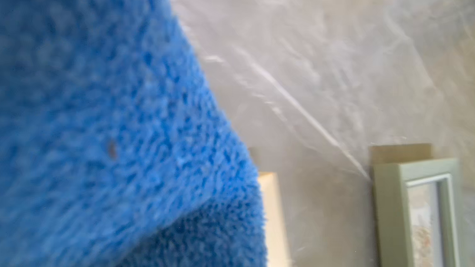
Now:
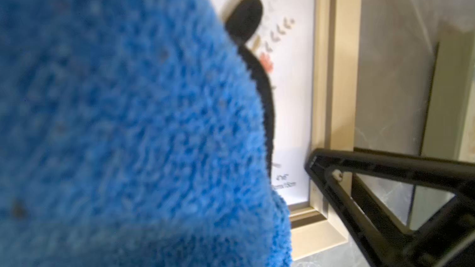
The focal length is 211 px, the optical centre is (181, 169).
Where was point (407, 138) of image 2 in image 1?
[364, 265]
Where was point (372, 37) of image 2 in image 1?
[310, 205]
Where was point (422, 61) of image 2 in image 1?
[361, 192]
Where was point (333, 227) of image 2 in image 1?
out of view
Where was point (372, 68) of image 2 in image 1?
[316, 230]
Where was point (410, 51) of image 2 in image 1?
[348, 192]
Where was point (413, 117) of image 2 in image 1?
[365, 243]
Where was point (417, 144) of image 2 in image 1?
[375, 263]
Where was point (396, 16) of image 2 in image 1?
[328, 173]
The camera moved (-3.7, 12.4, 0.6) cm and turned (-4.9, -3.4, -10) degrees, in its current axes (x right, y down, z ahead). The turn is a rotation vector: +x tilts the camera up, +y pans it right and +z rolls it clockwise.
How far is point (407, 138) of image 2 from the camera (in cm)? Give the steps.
Match in image 1: (364, 265)
Lens distortion: small, but non-square pixels can throw off triangulation
Depth by eye ~ 19.2 cm
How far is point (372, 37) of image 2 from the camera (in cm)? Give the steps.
Match in image 1: (310, 205)
Lens distortion: small, but non-square pixels can throw off triangulation
Depth by eye ~ 15.9 cm
